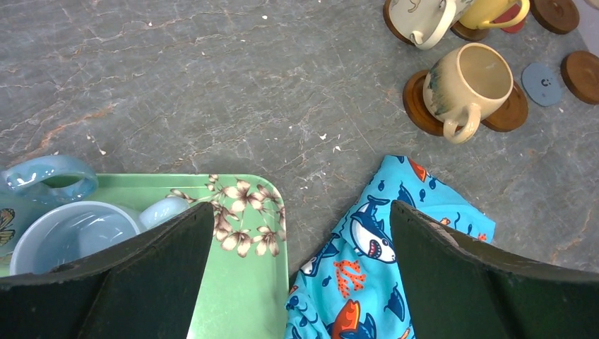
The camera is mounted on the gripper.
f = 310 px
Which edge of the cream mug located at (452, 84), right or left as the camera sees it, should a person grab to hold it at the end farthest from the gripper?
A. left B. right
B
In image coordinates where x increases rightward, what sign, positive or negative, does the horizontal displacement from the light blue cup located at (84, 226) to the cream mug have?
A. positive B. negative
A
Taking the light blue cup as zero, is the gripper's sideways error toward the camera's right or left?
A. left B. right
B
